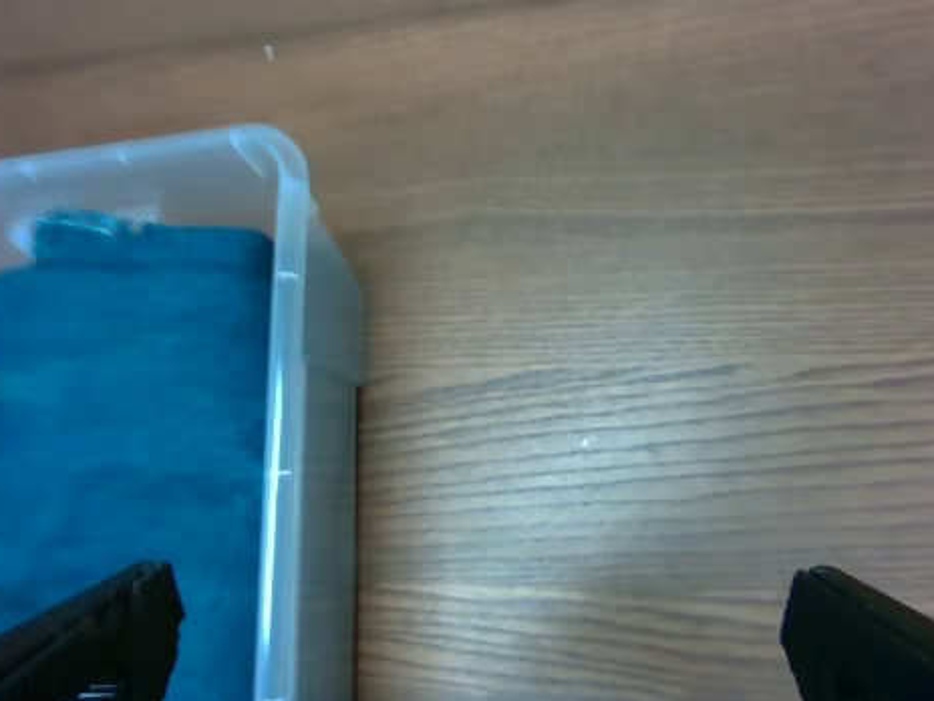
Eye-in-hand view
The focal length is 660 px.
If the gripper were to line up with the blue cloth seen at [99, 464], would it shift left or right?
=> Going by the photo, left.
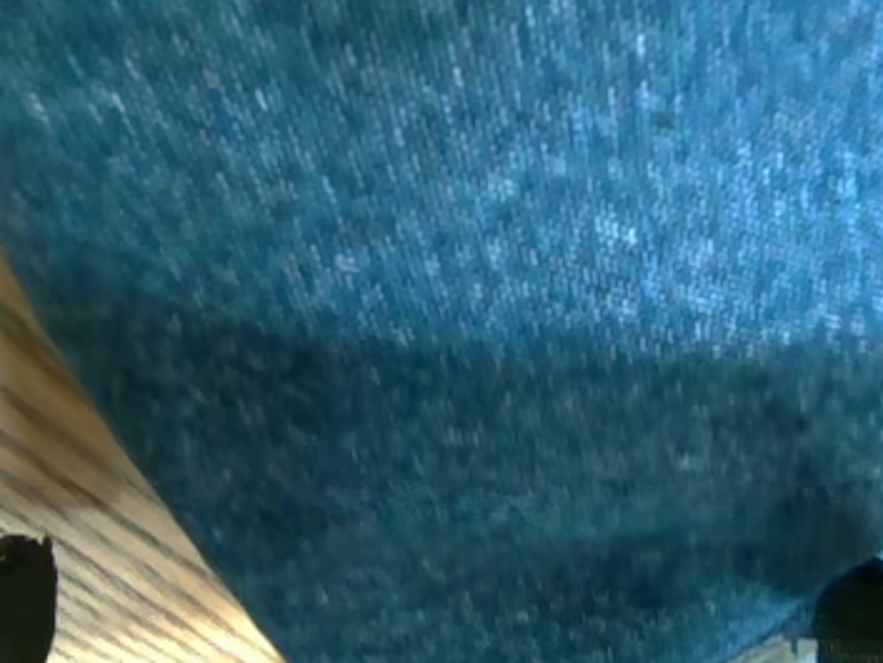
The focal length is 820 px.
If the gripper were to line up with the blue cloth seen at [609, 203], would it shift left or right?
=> Going by the photo, right.
